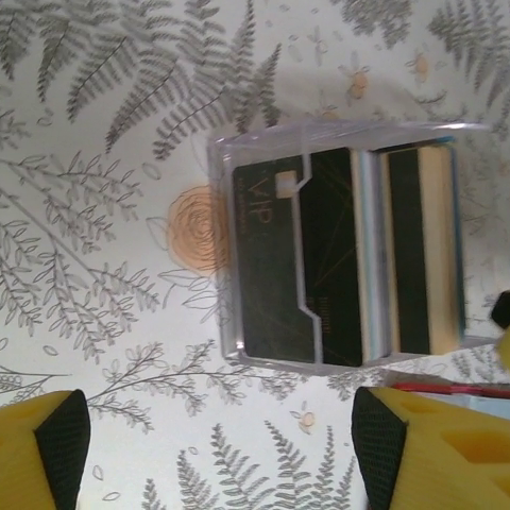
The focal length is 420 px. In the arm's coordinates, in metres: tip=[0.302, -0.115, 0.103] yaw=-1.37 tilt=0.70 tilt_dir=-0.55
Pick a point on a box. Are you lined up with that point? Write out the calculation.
Box: pixel (234, 245)
Spot straight below the gripper: (112, 348)
Offset right in the picture ~ 0.055 m
Offset up in the picture ~ 0.043 m
Picture right, in the arm's axes = (cos(yaw), sin(yaw)) = (cos(-1.37), sin(-1.37)) = (0.199, -0.980)
Picture up, in the arm's axes = (-sin(yaw), cos(yaw)) = (0.980, 0.199)
Move = offset right * picture right + offset up * picture up = 0.055 * (0.199, -0.980) + 0.043 * (0.980, 0.199) = (0.053, -0.045) m
Goal = tip + move = (0.302, -0.115) + (0.053, -0.045) = (0.355, -0.160) m
Length of the move = sqrt(0.053**2 + (-0.045)**2) = 0.070 m
Lined up (within 0.02 m)? 0.070 >= 0.02, so no
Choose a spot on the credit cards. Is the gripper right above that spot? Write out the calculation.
Credit cards: pixel (337, 255)
Spot straight below the gripper: (112, 348)
Offset right in the picture ~ 0.075 m
Offset up in the picture ~ 0.036 m
Picture right, in the arm's axes = (cos(yaw), sin(yaw)) = (cos(-1.37), sin(-1.37)) = (0.199, -0.980)
Picture up, in the arm's axes = (-sin(yaw), cos(yaw)) = (0.980, 0.199)
Move = offset right * picture right + offset up * picture up = 0.075 * (0.199, -0.980) + 0.036 * (0.980, 0.199) = (0.050, -0.066) m
Goal = tip + move = (0.302, -0.115) + (0.050, -0.066) = (0.352, -0.181) m
Length of the move = sqrt(0.050**2 + (-0.066)**2) = 0.083 m
Lined up (within 0.02 m)? 0.083 >= 0.02, so no
